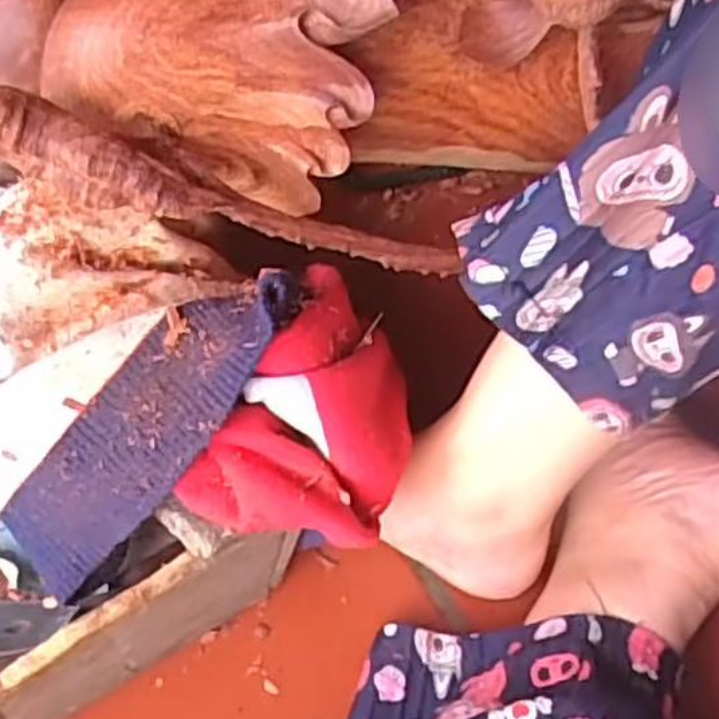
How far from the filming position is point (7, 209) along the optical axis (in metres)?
0.35

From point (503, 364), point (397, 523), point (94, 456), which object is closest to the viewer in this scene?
point (94, 456)

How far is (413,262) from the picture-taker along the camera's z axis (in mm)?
402

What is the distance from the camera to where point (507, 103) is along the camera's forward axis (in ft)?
1.27

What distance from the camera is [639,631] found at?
445 mm

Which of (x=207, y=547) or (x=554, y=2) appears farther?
(x=207, y=547)

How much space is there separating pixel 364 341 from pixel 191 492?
10.8 cm

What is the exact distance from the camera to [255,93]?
319 millimetres

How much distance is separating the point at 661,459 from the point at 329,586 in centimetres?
19.2

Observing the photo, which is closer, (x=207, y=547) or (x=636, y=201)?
(x=636, y=201)

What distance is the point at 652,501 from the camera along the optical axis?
489 mm

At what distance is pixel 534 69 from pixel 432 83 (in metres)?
0.05

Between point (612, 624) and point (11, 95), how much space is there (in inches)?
14.18

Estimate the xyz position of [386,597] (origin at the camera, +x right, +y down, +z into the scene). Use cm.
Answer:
(1.3, 13.0, 49.3)

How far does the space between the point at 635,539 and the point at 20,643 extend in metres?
0.31

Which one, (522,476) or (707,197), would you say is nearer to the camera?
(707,197)

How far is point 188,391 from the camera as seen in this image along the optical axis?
34.6cm

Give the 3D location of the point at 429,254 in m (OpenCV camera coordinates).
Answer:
(0.031, -0.049, 0.406)

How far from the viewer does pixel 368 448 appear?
1.252ft

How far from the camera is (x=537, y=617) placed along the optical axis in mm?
462

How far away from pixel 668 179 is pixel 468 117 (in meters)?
0.10

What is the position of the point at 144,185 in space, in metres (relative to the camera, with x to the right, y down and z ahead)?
(-0.076, -0.062, 0.297)

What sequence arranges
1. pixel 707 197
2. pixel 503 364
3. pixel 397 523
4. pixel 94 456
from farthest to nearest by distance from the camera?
pixel 397 523 > pixel 503 364 > pixel 94 456 > pixel 707 197
